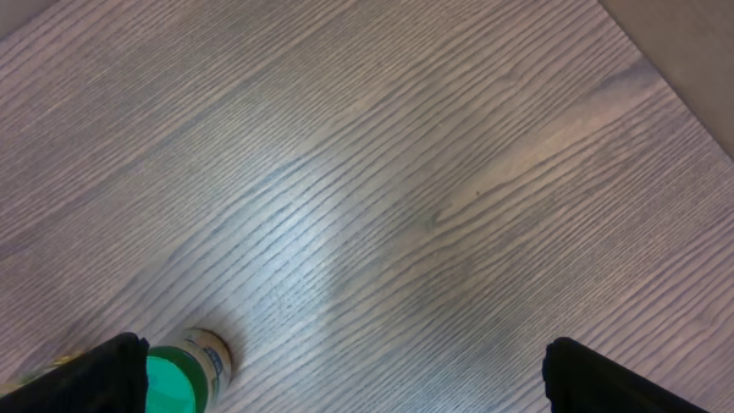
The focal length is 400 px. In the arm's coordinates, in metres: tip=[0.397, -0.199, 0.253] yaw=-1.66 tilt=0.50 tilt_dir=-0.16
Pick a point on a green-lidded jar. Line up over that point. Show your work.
Green-lidded jar: at (189, 363)
Going straight down, the gripper lands at: (345, 271)
Error right in the picture: about -0.109 m
Error up in the picture: about -0.058 m
Picture right, in the arm's axes = (cos(yaw), sin(yaw)) = (cos(-1.66), sin(-1.66)) = (-0.089, -0.996)
Picture up, in the arm's axes = (-sin(yaw), cos(yaw)) = (0.996, -0.089)
Move = error right * picture right + error up * picture up = -0.109 * (-0.089, -0.996) + (-0.058) * (0.996, -0.089) = (-0.048, 0.114) m
Goal = tip + move = (0.397, -0.199) + (-0.048, 0.114) = (0.349, -0.085) m
Distance to move = sqrt((-0.048)^2 + 0.114^2) = 0.124 m
Lined up before the move (within 0.02 m)? 0.124 >= 0.02, so no
